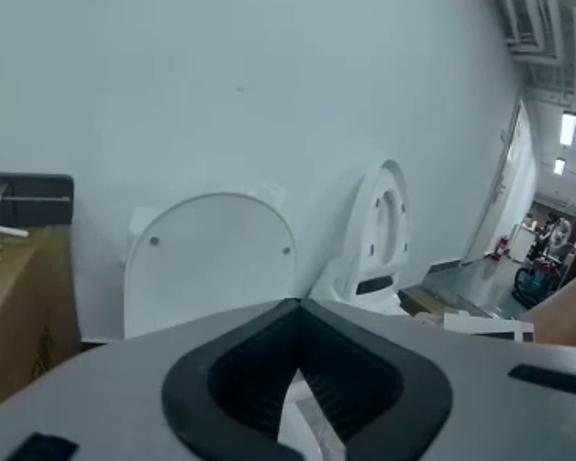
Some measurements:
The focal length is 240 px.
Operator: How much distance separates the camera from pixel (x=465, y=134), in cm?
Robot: Maybe 131.1 cm.
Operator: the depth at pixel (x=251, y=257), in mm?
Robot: Roughly 500 mm.
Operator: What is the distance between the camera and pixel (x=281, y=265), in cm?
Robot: It's about 55.0 cm away.
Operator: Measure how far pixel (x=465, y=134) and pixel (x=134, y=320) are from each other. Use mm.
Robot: 1952 mm
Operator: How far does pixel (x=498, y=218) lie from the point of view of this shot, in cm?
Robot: Estimated at 265.3 cm.
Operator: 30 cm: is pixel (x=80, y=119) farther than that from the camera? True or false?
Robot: true
